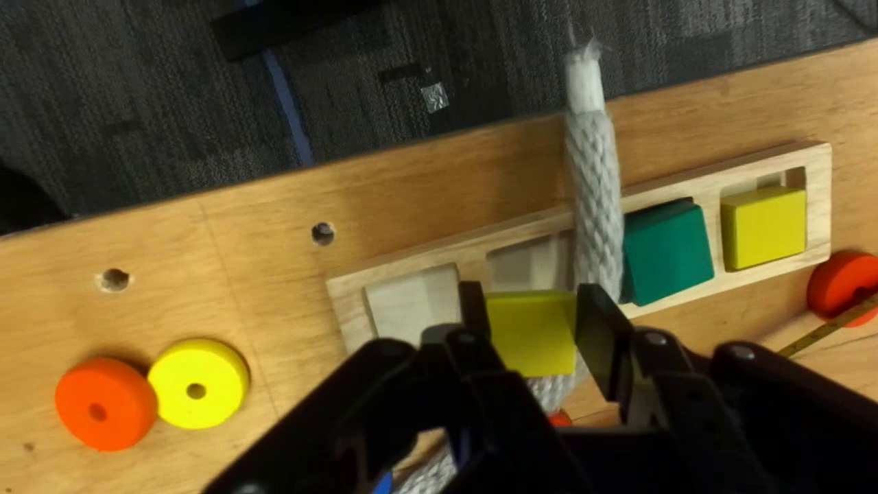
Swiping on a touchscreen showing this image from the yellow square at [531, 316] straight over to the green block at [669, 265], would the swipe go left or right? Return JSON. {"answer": "right"}
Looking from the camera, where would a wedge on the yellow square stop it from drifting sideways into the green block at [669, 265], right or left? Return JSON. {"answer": "right"}
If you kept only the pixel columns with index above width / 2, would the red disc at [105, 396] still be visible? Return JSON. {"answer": "no"}
